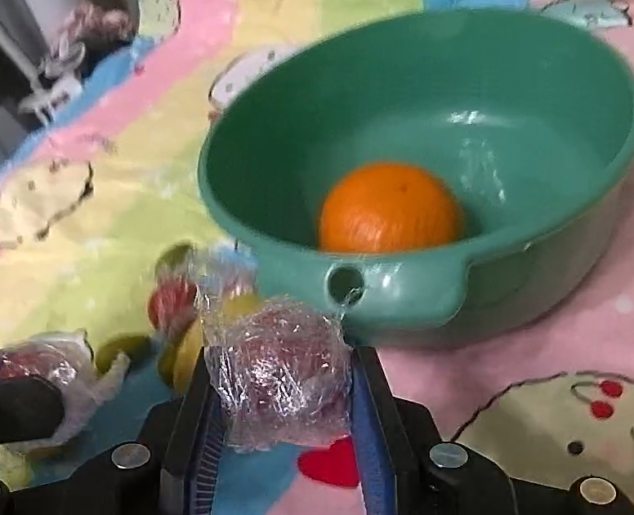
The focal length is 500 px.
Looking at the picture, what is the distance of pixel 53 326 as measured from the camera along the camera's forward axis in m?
0.301

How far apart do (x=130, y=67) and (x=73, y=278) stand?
417 mm

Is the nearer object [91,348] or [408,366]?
[408,366]

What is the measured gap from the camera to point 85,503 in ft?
0.216

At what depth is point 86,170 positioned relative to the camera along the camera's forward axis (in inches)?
17.91

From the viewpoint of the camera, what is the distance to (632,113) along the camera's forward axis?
0.536 feet

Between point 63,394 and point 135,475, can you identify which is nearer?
point 135,475

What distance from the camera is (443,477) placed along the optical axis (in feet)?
0.251

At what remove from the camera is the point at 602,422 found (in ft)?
0.516

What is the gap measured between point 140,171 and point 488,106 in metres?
0.289

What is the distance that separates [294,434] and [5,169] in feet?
1.861

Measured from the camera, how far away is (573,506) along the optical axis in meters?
0.070

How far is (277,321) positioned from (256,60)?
469mm

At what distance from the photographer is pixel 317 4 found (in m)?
0.541

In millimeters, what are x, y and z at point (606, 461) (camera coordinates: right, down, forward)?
(102, 72, 146)

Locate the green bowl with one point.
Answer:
(421, 163)

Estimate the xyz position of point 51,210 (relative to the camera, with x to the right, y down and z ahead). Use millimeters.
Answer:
(-244, -41, 419)

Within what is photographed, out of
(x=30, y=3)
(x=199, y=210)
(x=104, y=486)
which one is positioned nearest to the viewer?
(x=104, y=486)
